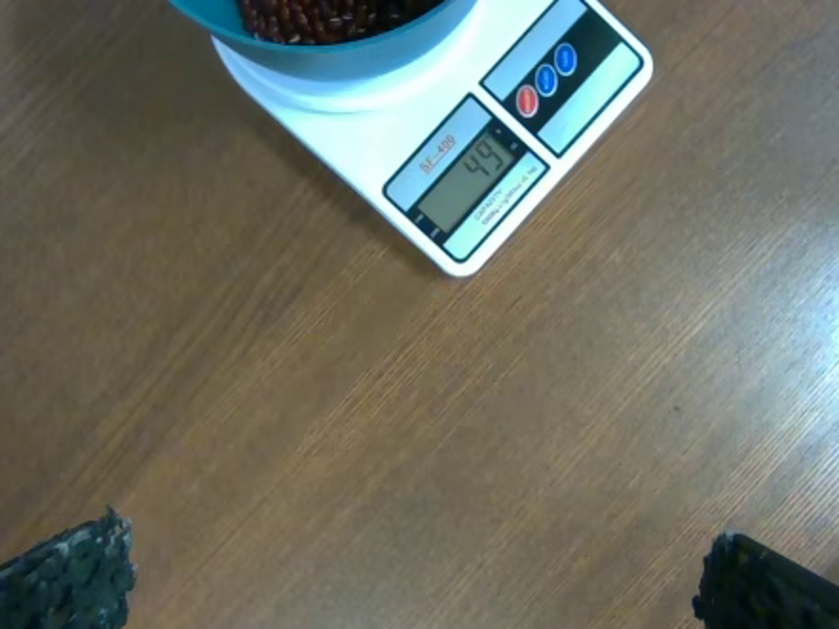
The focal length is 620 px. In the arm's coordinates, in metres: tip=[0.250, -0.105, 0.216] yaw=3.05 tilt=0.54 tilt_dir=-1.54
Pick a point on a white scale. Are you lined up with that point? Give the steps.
White scale: pixel (452, 135)
Spot straight below the gripper: (454, 443)
Error right in the image ≈ -0.001 m
Error up in the image ≈ 0.154 m
Image right, in the arm's axes = (cos(yaw), sin(yaw)) = (cos(3.05), sin(3.05)) = (-0.996, 0.091)
Image up, in the arm's axes = (-sin(yaw), cos(yaw)) = (-0.091, -0.996)
Move = error right · image right + error up · image up = -0.001 · (-0.996, 0.091) + 0.154 · (-0.091, -0.996) = (-0.013, -0.153) m
New position = tip + move = (0.250, -0.105) + (-0.013, -0.153) = (0.237, -0.258) m
Length of the move = √((-0.013)² + (-0.153)²) = 0.154 m
Lined up (within 0.02 m)? 0.154 ≥ 0.02, so no
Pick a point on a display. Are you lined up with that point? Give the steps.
Display: pixel (483, 164)
Spot straight below the gripper: (454, 443)
Error right in the image ≈ 0.013 m
Error up in the image ≈ 0.140 m
Image right, in the arm's axes = (cos(yaw), sin(yaw)) = (cos(3.05), sin(3.05)) = (-0.996, 0.091)
Image up, in the arm's axes = (-sin(yaw), cos(yaw)) = (-0.091, -0.996)
Move = error right · image right + error up · image up = 0.013 · (-0.996, 0.091) + 0.140 · (-0.091, -0.996) = (-0.026, -0.138) m
New position = tip + move = (0.250, -0.105) + (-0.026, -0.138) = (0.224, -0.243) m
Length of the move = √((-0.026)² + (-0.138)²) = 0.140 m
Lined up (within 0.02 m)? 0.140 ≥ 0.02, so no
